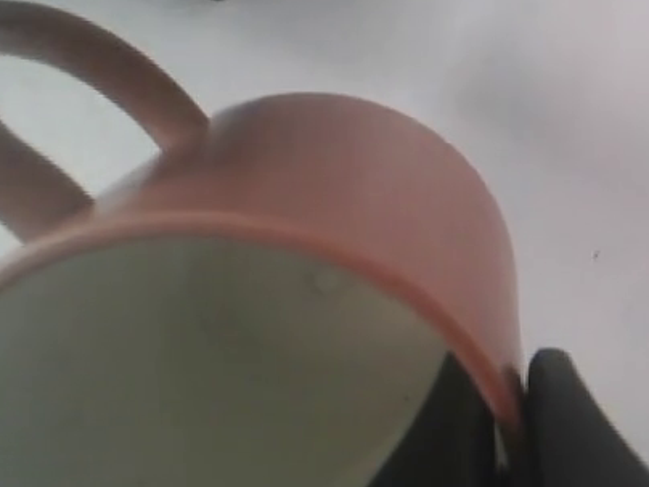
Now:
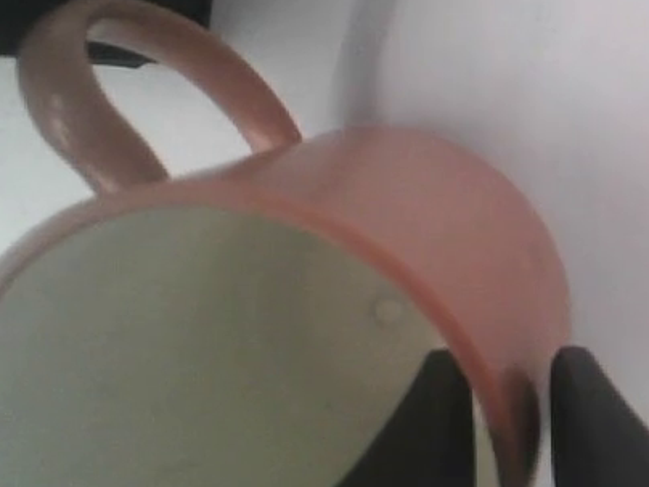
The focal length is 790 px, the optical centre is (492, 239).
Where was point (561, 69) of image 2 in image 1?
[512, 33]
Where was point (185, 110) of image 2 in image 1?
[211, 36]
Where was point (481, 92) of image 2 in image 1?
[449, 44]
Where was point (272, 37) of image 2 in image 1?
out of view
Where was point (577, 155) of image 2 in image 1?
[519, 99]
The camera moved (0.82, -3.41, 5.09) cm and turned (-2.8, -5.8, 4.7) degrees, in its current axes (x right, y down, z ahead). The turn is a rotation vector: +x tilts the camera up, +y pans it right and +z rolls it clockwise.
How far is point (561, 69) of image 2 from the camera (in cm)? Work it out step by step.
Same point in image 1: (512, 33)
Lens distortion: small
Corrected for the turn = (512, 33) rotated by (2.8, 5.8, -4.7) degrees = (574, -15)
Parallax in y = -15 - 69 = -84 px
Pixels from centre = -15 - 239 = -254 px
Depth = (focal length × move down - pixels from centre × move ahead) / parallax = (790 × (-3.41) - (-254) × 5.09) / (-84) = (-2693.9 - (-1292.86)) / (-84) = -1401.04 / (-84) = 16.7 cm
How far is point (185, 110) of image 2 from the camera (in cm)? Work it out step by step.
Same point in image 1: (211, 36)
Lens distortion: small
Corrected for the turn = (211, 36) rotated by (2.8, 5.8, -4.7) degrees = (278, 22)
Parallax in x = 278 - 185 = 93 px
Pixels from centre = 278 - 492 = -214 px
Depth = (focal length × move right - pixels from centre × move ahead) / parallax = (790 × 0.82 - (-214) × 5.09) / 93 = (647.8 - (-1089.26)) / 93 = 1737.06 / 93 = 18.7 cm
